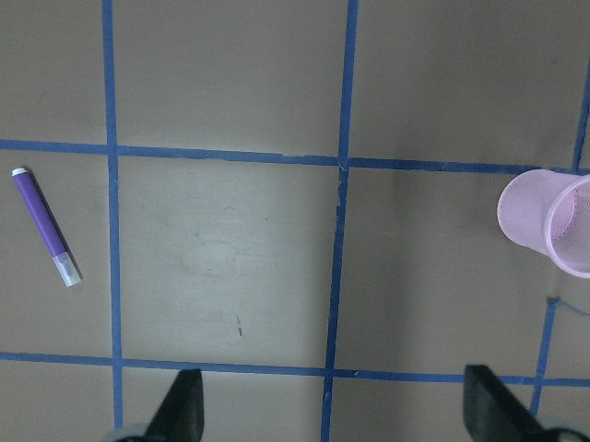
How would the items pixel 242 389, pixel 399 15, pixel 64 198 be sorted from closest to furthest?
pixel 399 15
pixel 64 198
pixel 242 389

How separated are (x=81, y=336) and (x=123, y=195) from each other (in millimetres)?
170

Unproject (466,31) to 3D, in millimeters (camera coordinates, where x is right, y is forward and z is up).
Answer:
(166, 421, 189)

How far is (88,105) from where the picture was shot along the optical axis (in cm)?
43.5

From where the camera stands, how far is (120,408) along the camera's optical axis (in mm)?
496

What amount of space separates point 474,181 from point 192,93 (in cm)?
30.5

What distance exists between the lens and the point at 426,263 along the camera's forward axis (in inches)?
18.25

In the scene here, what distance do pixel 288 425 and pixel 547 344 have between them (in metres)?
0.309

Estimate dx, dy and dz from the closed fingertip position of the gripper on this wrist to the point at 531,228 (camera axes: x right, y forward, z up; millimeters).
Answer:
(197, 222, 52)

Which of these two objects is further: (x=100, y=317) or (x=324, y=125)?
(x=100, y=317)

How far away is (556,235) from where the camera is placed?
452 mm

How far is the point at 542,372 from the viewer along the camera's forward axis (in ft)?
1.595

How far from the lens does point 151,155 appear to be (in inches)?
17.48

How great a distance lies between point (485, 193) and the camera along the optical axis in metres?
0.449

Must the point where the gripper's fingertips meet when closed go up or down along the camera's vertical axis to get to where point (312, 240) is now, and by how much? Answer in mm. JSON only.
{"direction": "up", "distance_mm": 38}

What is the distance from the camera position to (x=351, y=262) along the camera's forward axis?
1.522 ft

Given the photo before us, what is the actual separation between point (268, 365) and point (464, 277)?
238 mm

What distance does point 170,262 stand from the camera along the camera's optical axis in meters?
0.465

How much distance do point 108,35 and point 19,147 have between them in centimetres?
14.9

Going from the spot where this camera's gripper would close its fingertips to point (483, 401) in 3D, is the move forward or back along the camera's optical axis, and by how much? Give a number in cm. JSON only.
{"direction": "back", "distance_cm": 3.1}

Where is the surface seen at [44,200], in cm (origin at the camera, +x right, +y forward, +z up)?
(-26.8, 45.3, 2.4)

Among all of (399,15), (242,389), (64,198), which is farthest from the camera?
(242,389)

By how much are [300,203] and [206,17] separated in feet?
0.676

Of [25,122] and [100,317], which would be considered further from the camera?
[100,317]

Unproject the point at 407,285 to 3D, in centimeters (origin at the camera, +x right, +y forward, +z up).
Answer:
(12.1, 46.8, -6.9)

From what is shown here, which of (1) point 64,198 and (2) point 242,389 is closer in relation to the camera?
(1) point 64,198

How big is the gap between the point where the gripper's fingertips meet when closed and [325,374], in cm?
34.8
